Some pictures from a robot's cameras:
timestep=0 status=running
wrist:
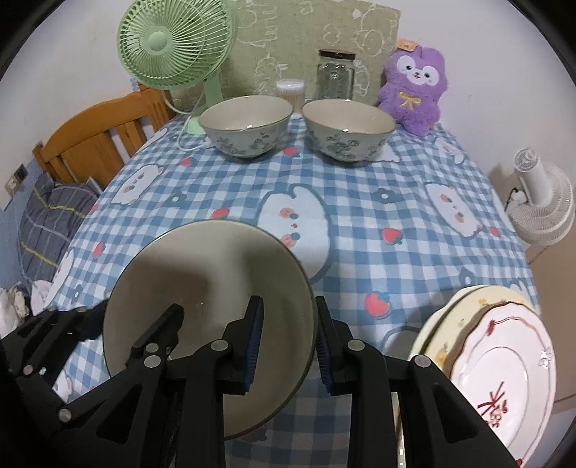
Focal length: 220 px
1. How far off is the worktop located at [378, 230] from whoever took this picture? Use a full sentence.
The worktop located at [378, 230] appears at a camera distance of 8.5 inches.
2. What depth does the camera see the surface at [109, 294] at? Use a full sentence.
The surface at [109, 294] is at a depth of 7.1 inches.
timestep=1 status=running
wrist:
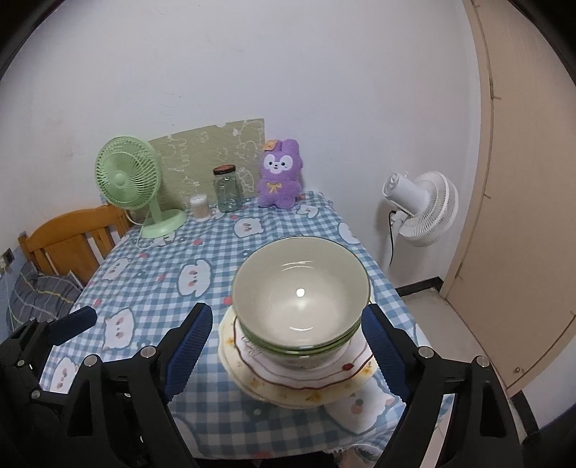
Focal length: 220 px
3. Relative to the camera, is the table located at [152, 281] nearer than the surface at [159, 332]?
no
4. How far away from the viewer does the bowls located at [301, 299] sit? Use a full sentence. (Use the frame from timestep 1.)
The camera is separated from the bowls located at [301, 299] by 9.3 inches.
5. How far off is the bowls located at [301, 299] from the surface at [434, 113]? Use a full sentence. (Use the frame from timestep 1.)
In the real scene, the surface at [434, 113] and the bowls located at [301, 299] are separated by 38.1 inches, point to point.
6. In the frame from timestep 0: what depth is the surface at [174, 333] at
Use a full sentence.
Seen from the camera, the surface at [174, 333] lies at a depth of 4.4 inches.
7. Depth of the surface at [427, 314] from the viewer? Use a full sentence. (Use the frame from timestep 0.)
As far as I can tell, the surface at [427, 314] is 6.3 inches from the camera.
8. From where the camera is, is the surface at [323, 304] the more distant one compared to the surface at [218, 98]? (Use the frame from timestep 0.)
no
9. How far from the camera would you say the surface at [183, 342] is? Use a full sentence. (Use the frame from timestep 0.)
Looking through the camera, the surface at [183, 342] is about 5.5 inches away.
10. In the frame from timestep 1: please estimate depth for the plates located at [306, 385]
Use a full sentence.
The distance between the camera and the plates located at [306, 385] comes out to 7.4 inches.
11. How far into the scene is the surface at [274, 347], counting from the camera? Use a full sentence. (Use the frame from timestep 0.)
The depth of the surface at [274, 347] is 5.2 inches.
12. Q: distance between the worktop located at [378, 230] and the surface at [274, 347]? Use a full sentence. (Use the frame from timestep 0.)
The estimated distance from the surface at [274, 347] to the worktop located at [378, 230] is 6.1 inches.
